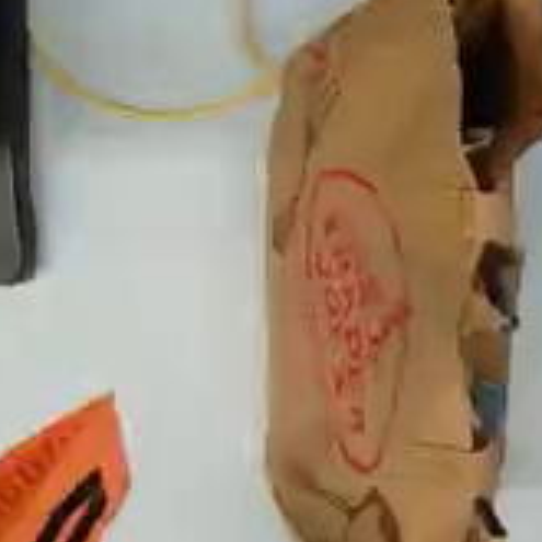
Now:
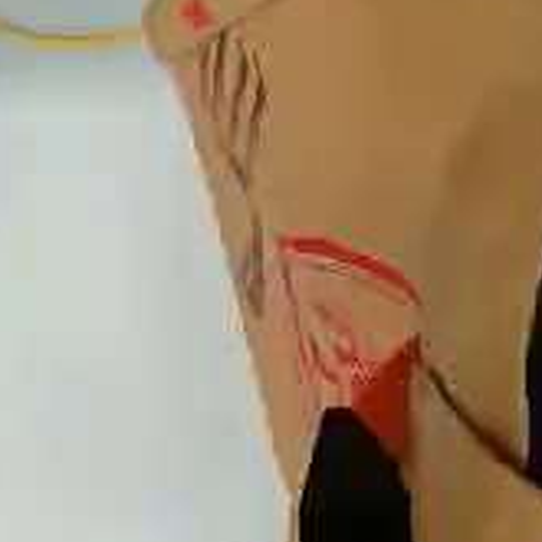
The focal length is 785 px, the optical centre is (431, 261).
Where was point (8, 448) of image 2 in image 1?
hidden
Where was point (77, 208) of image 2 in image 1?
[144, 259]
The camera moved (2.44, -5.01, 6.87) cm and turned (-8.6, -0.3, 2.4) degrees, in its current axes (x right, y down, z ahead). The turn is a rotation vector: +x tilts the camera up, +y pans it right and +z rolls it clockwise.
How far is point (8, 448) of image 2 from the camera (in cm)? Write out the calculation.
Same point in image 1: hidden, so can't triangulate
Depth ≈ 62.5 cm
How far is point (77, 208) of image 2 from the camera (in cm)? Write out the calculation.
Same point in image 1: (144, 259)
Lens distortion: small
Without the rotation = (144, 259) rotated by (8.6, 0.3, -2.4) degrees = (143, 153)
Disparity in x = 143 - 77 = 66 px
Pixels from centre = 143 - 431 = -288 px
Depth = (focal length * move right - pixels from centre * move ahead) / disparity = (785 * 2.44 - (-288) * 6.87) / 66 = (1915.4 - (-1978.56)) / 66 = 3893.96 / 66 = 59.0 cm
